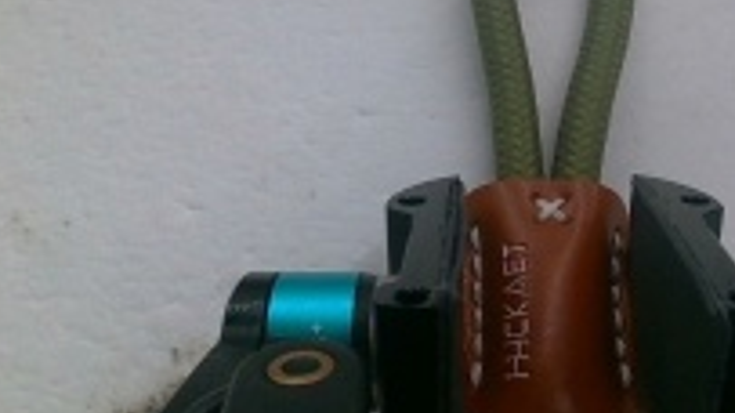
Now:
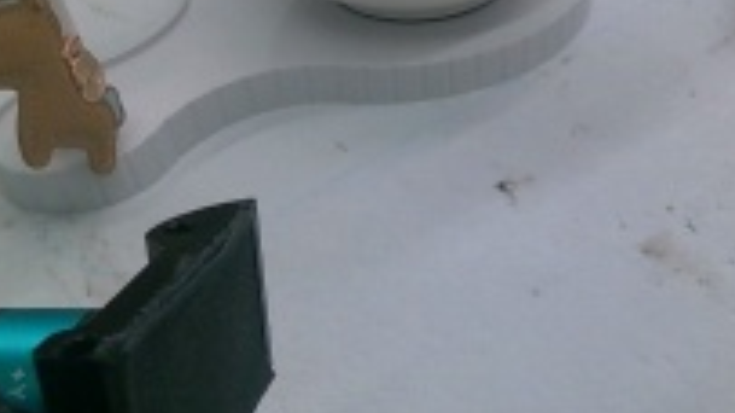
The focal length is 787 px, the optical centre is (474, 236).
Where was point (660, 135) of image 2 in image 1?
out of view
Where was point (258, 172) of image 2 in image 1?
out of view
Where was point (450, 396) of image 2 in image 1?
[305, 3]
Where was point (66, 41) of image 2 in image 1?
out of view
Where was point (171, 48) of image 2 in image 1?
out of view
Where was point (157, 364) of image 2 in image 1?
on the gripper
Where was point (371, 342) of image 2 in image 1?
out of view
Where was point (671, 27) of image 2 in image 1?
out of view
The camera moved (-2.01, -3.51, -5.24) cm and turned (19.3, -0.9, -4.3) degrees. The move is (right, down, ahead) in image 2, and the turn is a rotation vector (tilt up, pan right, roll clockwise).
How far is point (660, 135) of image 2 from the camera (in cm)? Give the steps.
Match in image 1: out of view, so can't triangulate
Estimated depth ~ 27.3 cm
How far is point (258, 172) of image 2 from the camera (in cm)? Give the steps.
Match in image 1: out of view, so can't triangulate
Estimated depth ~ 25.6 cm
